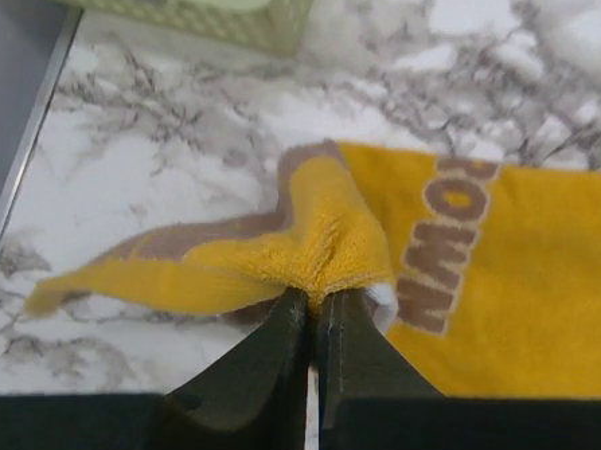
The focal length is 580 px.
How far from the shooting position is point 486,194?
0.329 m

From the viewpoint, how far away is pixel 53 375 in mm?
373

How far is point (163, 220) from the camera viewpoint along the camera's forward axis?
378 mm

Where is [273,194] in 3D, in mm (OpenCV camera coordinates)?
(-16, -19, 367)

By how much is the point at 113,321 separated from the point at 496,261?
9.30 inches

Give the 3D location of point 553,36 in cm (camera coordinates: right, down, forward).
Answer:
(15.9, -11.8, 35.2)

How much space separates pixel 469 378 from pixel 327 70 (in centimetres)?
20.9

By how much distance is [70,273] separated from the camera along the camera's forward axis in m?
0.381

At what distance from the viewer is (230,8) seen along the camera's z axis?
304 millimetres

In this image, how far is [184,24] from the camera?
38.1 cm

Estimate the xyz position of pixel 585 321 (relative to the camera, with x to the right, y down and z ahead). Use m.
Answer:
(0.161, 0.055, 0.316)

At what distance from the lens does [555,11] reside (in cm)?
35.4

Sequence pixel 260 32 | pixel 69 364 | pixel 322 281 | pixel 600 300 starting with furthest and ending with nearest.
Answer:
pixel 69 364 > pixel 260 32 > pixel 600 300 > pixel 322 281

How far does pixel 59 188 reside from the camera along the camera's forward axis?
0.397 m

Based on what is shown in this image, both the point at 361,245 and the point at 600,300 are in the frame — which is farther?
the point at 600,300

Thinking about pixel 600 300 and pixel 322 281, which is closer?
pixel 322 281

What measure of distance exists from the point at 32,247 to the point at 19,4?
0.560 feet

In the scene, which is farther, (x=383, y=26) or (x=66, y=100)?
(x=66, y=100)

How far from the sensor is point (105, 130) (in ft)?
1.309

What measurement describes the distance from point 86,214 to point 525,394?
0.291m

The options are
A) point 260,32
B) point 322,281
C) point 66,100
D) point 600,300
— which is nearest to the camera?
point 322,281

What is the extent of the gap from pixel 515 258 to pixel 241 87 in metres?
0.204
